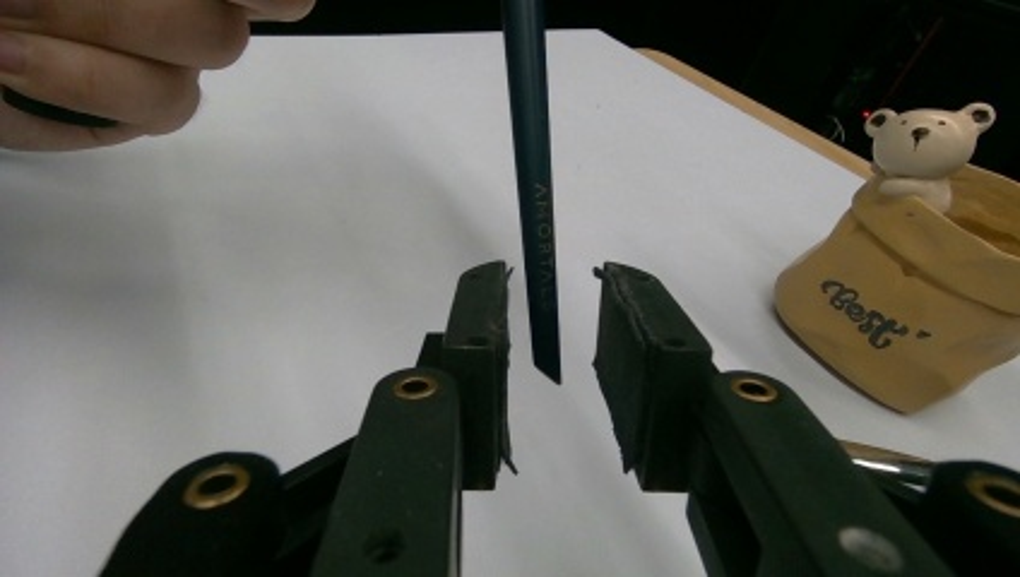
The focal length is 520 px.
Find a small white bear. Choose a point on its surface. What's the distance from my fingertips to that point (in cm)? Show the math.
Where the fingertips would meet: at (550, 319), depth ≈ 11.2 cm
Small white bear: at (924, 138), depth ≈ 17.3 cm
Ahead = object depth - fingertip depth = 17.3 - 11.2 = 6.1 cm
Right of the fingertips ≈ 13.0 cm
Down from the fingertips ≈ -5.7 cm
Straight-line distance = √(ahead² + right² + down²) = √(6.1² + 13.0² + (-5.7)²) = 15.4 cm
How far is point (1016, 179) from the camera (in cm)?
124.8
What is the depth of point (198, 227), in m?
0.226
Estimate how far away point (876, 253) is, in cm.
19.2
